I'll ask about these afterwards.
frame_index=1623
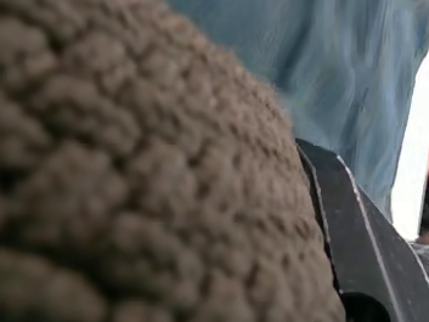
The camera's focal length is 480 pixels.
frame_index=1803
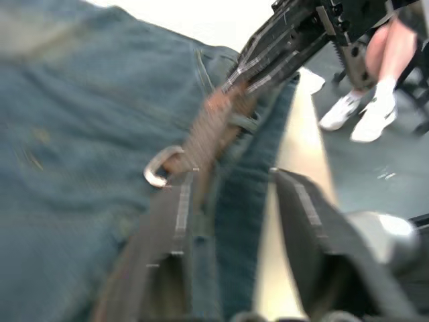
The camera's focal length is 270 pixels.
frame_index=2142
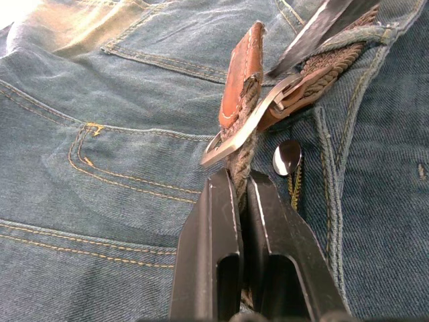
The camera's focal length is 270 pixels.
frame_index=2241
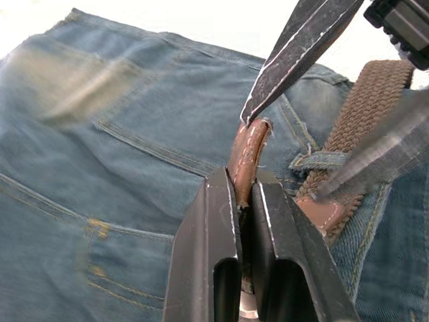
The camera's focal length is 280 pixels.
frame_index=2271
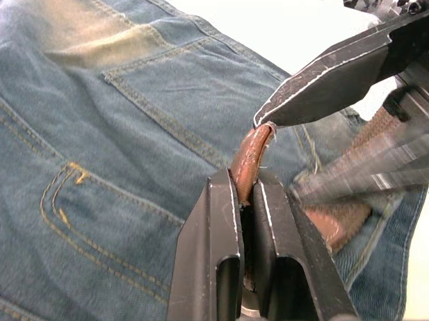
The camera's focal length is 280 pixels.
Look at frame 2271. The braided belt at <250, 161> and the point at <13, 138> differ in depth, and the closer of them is the braided belt at <250, 161>.
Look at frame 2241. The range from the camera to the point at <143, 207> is 0.203 m.
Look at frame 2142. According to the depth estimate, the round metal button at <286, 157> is 0.117 m from the camera.
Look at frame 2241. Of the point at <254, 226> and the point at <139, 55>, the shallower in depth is the point at <254, 226>.
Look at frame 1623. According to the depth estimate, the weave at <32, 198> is 0.050 m from the camera.
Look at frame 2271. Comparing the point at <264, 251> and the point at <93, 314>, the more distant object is the point at <93, 314>.
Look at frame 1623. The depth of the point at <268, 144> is 0.067 m.
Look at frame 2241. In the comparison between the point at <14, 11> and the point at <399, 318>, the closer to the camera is the point at <399, 318>.
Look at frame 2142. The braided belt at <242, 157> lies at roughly 0.084 m from the camera.
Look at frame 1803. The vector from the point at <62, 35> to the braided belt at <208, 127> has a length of 0.302 m.
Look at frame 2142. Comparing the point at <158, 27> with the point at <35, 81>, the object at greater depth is the point at <158, 27>.
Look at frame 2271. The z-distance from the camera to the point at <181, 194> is 0.180 m.
